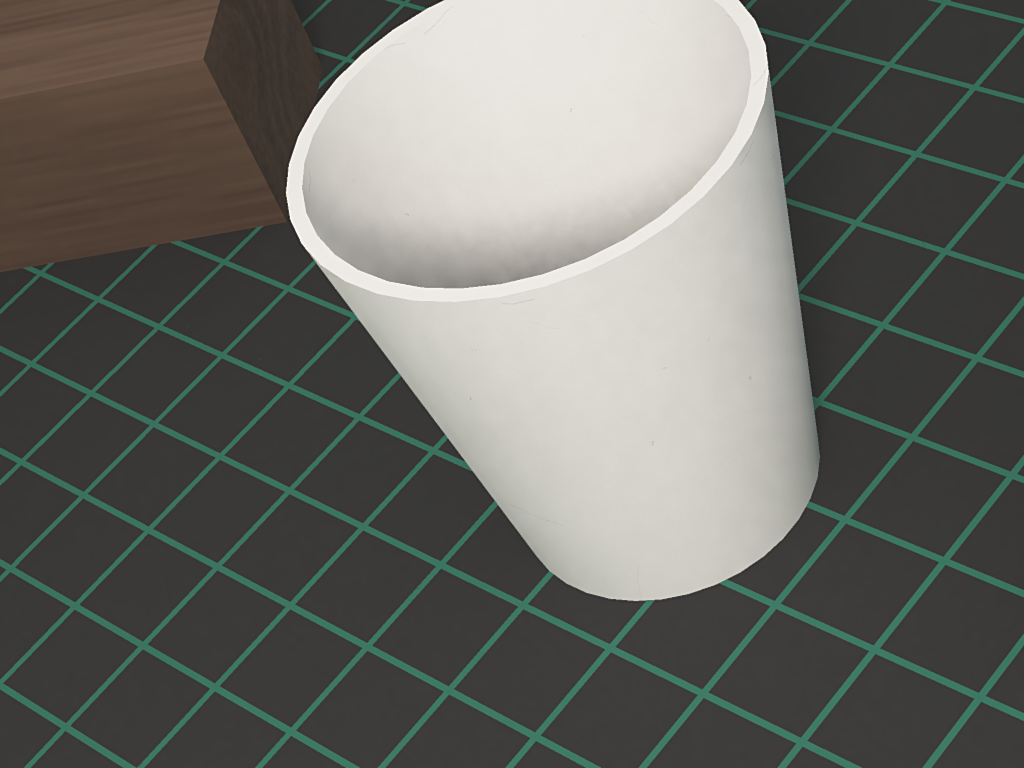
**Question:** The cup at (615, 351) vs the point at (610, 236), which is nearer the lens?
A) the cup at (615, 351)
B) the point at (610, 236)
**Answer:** A

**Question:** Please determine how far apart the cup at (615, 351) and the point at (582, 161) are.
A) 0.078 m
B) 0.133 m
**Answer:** A

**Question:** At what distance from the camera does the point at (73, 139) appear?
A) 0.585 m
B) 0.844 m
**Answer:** A

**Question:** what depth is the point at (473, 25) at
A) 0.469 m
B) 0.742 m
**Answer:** A

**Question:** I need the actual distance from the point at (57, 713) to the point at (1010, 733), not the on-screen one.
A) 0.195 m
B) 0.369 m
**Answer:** A

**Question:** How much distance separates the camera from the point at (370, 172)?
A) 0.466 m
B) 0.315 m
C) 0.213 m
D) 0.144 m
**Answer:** A

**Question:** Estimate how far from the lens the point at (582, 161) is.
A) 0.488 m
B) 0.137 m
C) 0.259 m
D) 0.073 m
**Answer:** A

